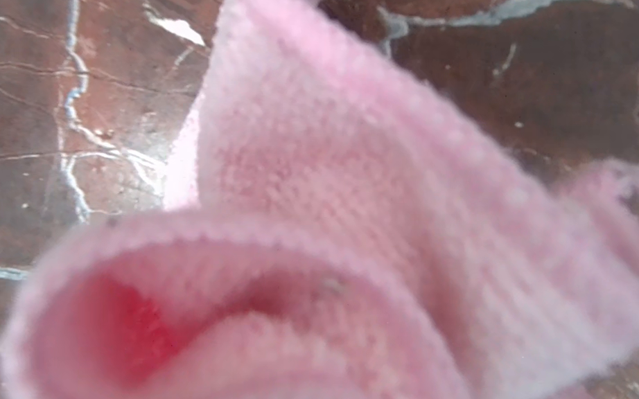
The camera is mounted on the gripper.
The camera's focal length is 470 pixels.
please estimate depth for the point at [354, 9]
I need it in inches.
The camera is separated from the point at [354, 9] by 4.1 in.

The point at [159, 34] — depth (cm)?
The point at [159, 34] lies at roughly 11.4 cm from the camera.

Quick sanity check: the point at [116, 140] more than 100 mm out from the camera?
yep

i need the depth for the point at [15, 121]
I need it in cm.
The distance between the lens and the point at [15, 121] is 13.2 cm.

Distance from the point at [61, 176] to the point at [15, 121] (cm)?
As the crow flies, the point at [15, 121] to the point at [61, 176] is 2.0 cm.

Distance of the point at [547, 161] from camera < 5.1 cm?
nope

